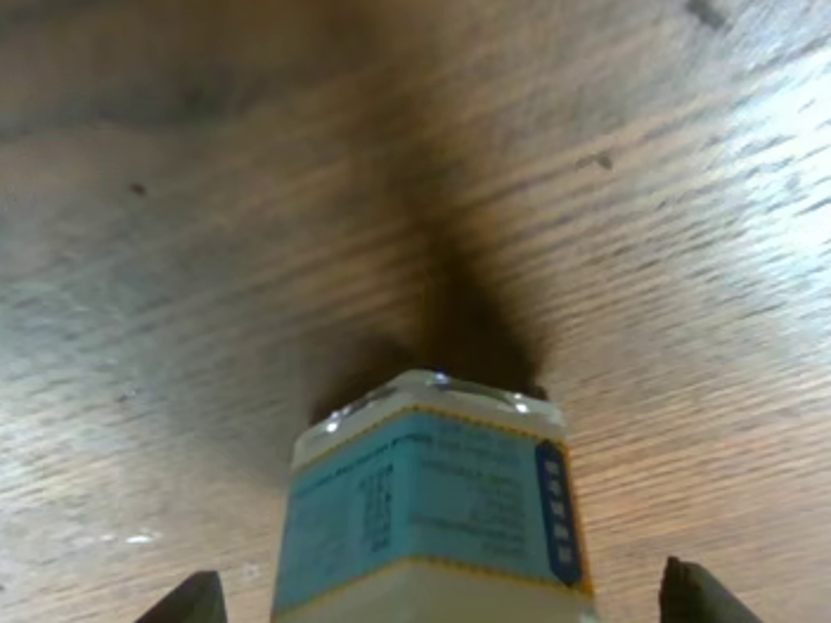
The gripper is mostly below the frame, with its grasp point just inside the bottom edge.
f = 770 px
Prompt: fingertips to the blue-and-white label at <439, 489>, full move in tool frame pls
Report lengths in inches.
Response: 0.1 inches to the right, 0.7 inches up, 0.1 inches forward

